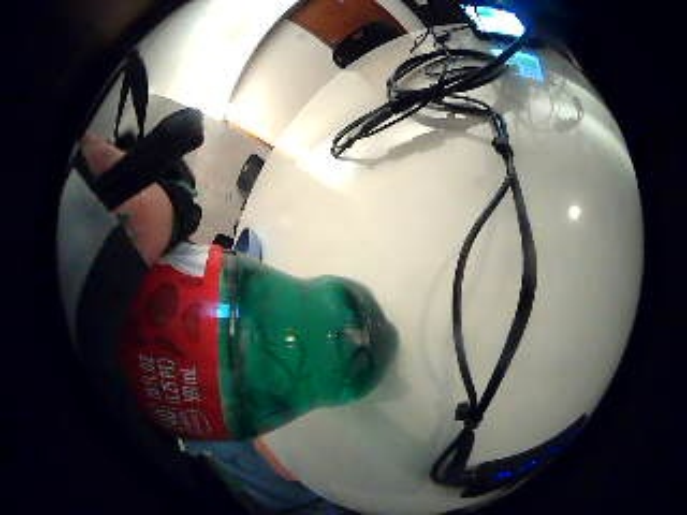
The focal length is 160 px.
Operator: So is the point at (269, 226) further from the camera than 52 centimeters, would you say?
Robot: no
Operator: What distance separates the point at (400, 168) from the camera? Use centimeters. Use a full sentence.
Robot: Looking through the camera, the point at (400, 168) is about 12.9 centimeters away.
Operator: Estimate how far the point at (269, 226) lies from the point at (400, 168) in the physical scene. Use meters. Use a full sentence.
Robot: The distance of the point at (400, 168) from the point at (269, 226) is about 0.290 meters.
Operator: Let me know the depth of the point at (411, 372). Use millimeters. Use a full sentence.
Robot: The point at (411, 372) sits 76 millimeters from the camera.
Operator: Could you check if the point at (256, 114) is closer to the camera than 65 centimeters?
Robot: no
